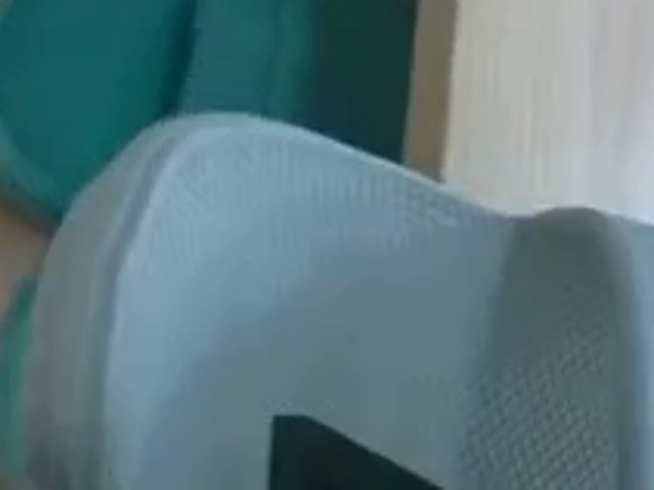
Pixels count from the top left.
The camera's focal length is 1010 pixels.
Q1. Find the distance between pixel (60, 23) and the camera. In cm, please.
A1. Roughly 28.9 centimetres.

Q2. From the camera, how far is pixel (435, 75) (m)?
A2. Looks like 0.197 metres.

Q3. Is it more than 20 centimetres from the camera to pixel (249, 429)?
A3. no

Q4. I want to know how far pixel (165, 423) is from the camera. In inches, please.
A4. I'd estimate 4.2 inches.

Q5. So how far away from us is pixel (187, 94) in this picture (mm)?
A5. Close to 288 millimetres.

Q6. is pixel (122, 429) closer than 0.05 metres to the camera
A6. no

